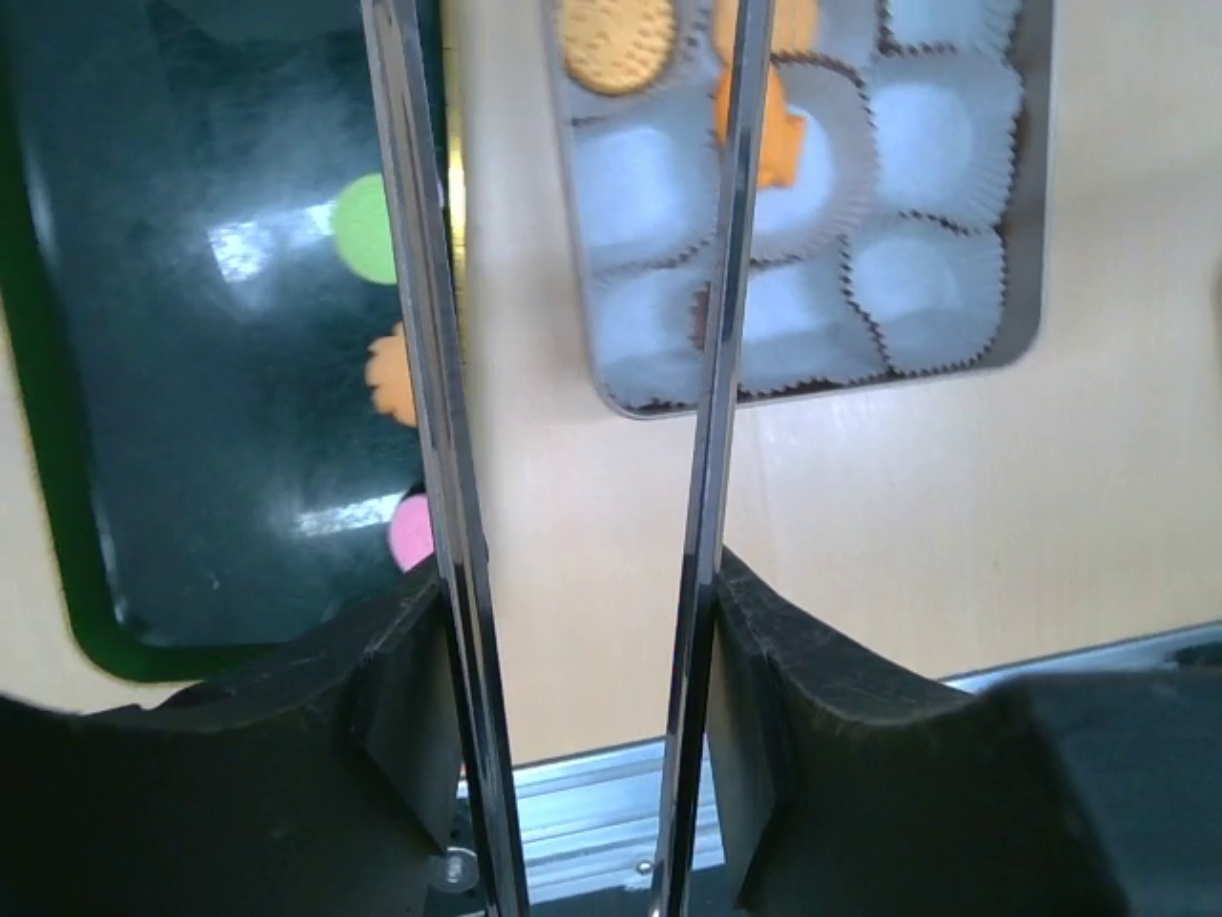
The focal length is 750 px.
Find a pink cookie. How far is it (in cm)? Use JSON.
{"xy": [409, 533], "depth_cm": 33.7}
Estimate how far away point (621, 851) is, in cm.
41.5
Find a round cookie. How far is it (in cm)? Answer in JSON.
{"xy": [617, 42], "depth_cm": 28.6}
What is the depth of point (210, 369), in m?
0.32
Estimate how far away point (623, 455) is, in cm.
35.4
